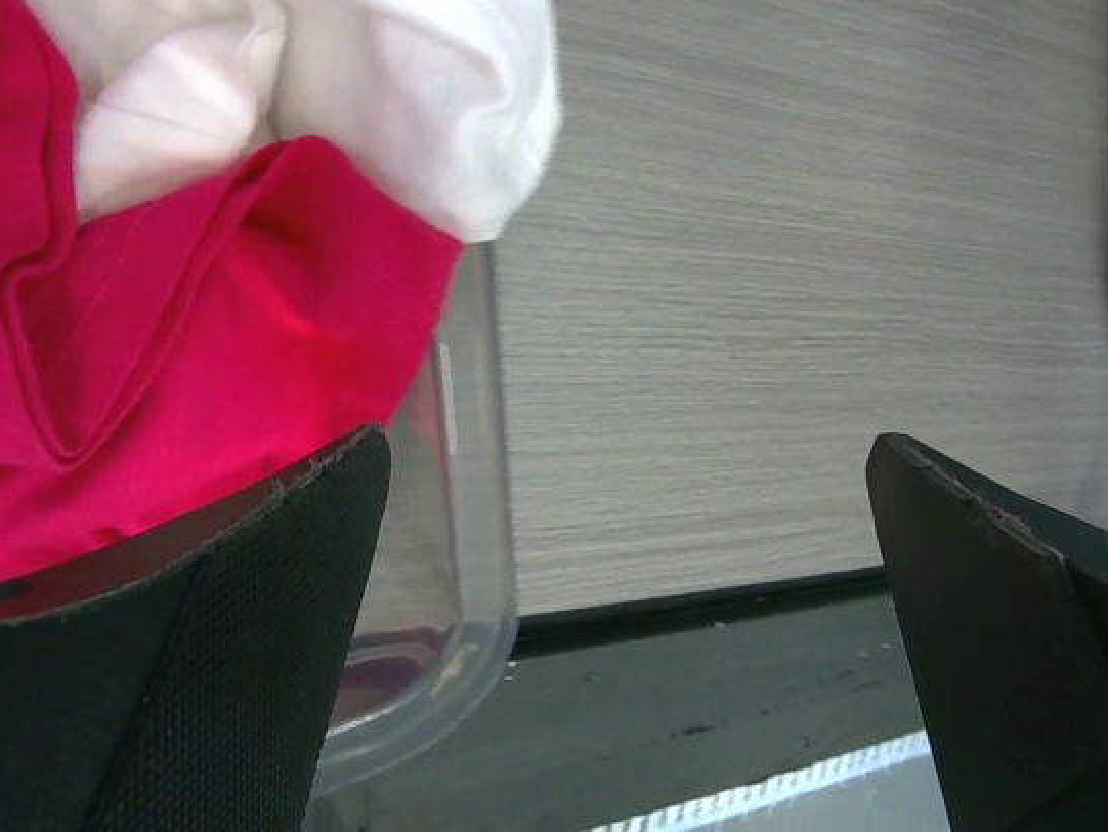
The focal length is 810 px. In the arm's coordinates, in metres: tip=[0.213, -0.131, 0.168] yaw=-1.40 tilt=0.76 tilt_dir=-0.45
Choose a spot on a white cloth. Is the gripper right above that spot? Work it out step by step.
White cloth: at (345, 13)
Where the gripper would land: (423, 289)
Error right in the picture ≈ -0.031 m
Error up in the picture ≈ 0.080 m
Picture right, in the arm's axes = (cos(yaw), sin(yaw)) = (cos(-1.40), sin(-1.40)) = (0.170, -0.985)
Picture up, in the arm's axes = (-sin(yaw), cos(yaw)) = (0.985, 0.170)
Move = error right × picture right + error up × picture up = -0.031 × (0.170, -0.985) + 0.080 × (0.985, 0.170) = (0.074, 0.044) m
New position = tip + move = (0.213, -0.131) + (0.074, 0.044) = (0.287, -0.087) m
Length of the move = √(0.074² + 0.044²) = 0.086 m
Lined up (within 0.02 m)? 0.086 ≥ 0.02, so no
